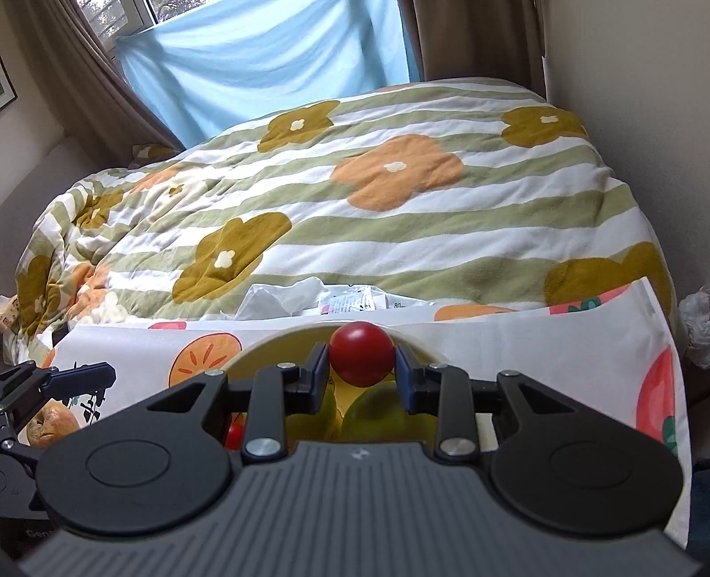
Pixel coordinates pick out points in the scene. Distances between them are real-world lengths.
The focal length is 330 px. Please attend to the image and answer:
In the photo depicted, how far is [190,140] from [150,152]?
225 mm

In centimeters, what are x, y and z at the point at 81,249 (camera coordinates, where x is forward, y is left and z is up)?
(85.2, 96.5, 8.0)

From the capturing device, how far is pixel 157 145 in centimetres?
139.2

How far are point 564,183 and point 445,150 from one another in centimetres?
28.8

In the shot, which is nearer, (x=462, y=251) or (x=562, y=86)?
(x=462, y=251)

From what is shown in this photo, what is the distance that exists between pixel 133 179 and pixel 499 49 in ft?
5.093

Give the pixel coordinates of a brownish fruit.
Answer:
(49,424)

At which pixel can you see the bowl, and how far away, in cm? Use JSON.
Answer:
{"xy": [275, 342], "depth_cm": 22.0}

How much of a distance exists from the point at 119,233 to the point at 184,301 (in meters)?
0.579

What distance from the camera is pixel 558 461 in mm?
46

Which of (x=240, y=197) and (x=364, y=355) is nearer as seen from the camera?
(x=364, y=355)

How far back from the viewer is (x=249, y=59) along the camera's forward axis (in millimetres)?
1174

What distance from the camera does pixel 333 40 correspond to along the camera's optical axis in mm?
1134

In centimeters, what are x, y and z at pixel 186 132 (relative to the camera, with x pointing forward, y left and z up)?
(142.5, 88.2, 71.9)

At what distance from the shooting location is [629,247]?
382 mm

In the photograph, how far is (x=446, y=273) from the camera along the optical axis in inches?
19.08

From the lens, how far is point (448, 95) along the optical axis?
867 millimetres

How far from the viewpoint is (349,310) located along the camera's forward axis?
41.9 centimetres
